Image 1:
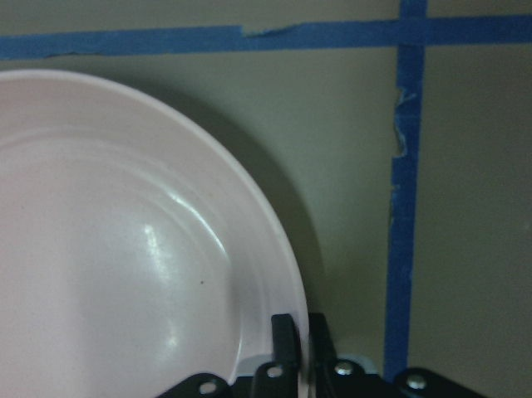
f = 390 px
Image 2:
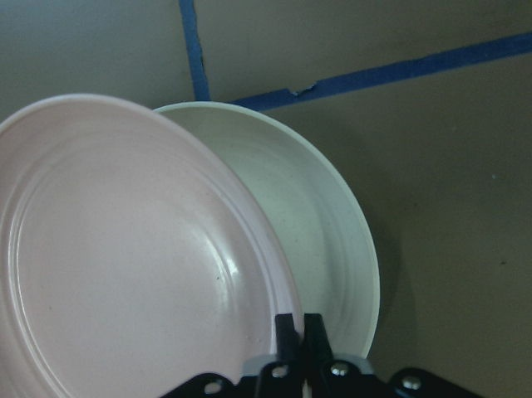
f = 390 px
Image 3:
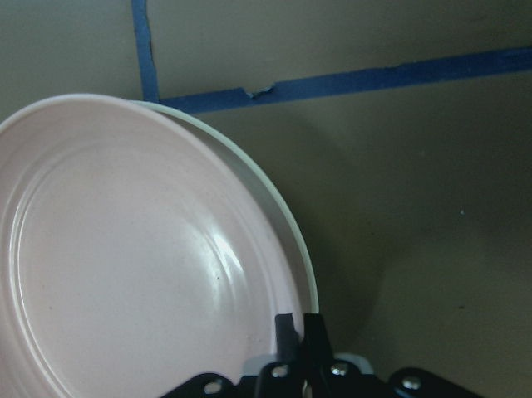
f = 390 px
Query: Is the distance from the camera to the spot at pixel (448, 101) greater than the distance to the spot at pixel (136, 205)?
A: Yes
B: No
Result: B
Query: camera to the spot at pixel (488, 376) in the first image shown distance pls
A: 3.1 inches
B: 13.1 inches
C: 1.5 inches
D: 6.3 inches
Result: D
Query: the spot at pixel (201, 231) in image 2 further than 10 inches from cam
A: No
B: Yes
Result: A
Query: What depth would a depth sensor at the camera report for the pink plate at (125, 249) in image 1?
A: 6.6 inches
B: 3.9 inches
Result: A
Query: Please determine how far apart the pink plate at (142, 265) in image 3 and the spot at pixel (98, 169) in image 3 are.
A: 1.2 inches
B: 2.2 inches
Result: B
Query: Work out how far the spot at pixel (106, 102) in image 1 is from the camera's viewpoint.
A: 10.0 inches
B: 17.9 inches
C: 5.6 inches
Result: C
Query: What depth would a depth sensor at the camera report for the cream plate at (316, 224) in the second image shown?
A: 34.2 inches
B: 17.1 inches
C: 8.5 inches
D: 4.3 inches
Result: C
